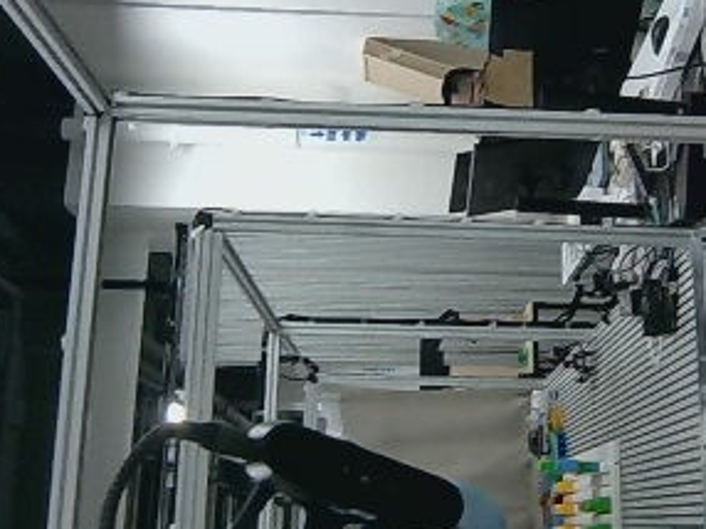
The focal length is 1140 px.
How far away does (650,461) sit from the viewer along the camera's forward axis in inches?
97.27

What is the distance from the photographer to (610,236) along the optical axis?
2258 millimetres

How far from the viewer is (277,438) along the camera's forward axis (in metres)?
0.442

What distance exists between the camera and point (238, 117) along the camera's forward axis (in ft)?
5.242
